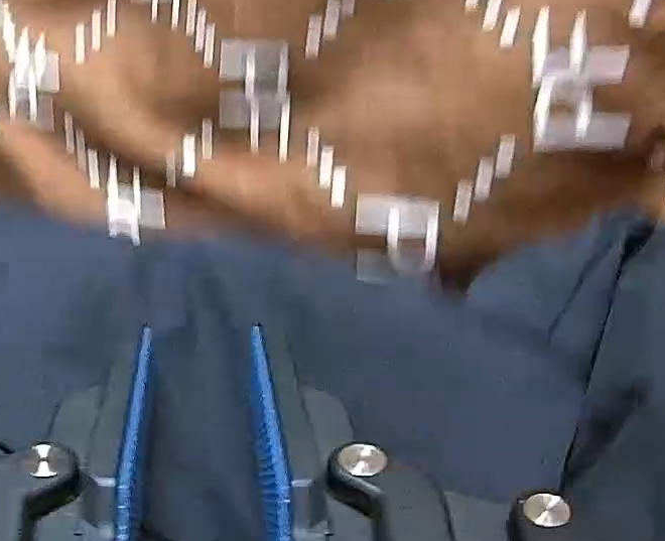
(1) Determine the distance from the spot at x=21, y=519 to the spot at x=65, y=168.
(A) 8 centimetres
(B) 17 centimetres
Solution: B
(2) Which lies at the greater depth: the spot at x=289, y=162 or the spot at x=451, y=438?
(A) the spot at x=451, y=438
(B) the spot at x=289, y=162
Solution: B
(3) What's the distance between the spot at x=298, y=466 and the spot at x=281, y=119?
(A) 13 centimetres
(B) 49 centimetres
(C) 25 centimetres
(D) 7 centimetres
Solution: A
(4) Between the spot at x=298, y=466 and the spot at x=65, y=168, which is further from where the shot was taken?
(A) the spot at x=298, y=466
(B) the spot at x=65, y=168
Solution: B
